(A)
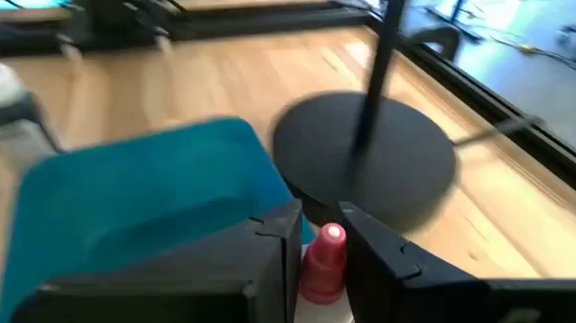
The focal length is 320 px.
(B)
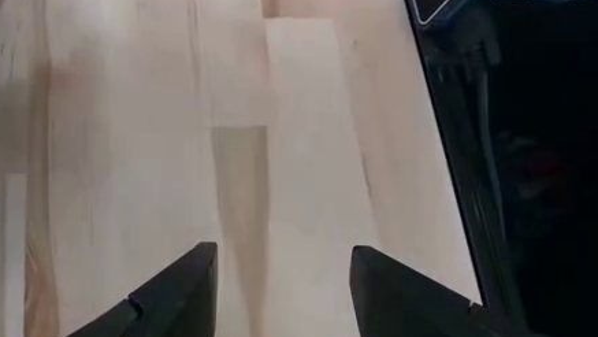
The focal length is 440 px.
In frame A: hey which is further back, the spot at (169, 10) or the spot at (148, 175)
Probably the spot at (169, 10).
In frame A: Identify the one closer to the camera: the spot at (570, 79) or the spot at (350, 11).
The spot at (350, 11) is closer to the camera.
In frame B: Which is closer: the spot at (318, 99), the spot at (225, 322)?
Pretty sure it's the spot at (225, 322).
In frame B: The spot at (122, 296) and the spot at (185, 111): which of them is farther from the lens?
The spot at (185, 111) is the farther one.
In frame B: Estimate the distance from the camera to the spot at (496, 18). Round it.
About 31 centimetres.
